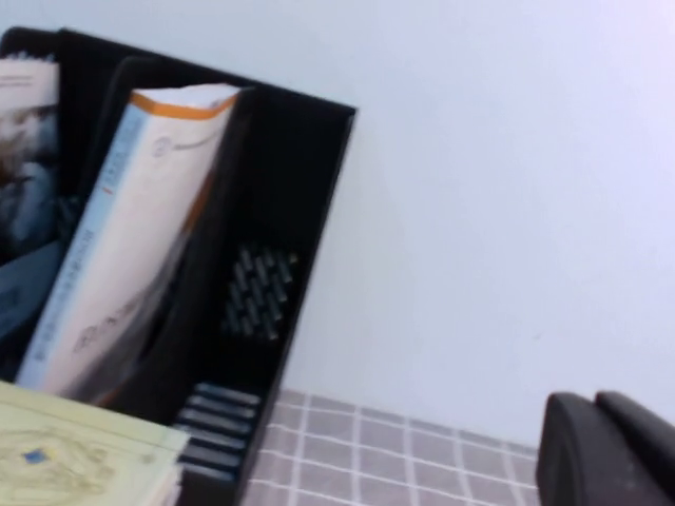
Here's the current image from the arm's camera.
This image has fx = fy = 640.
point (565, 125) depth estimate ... 52.6cm.
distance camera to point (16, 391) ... 29.8cm.
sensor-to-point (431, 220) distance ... 55.5cm.
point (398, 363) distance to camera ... 59.8cm.
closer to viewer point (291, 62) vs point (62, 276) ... Point (62, 276).
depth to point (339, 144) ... 51.8cm.
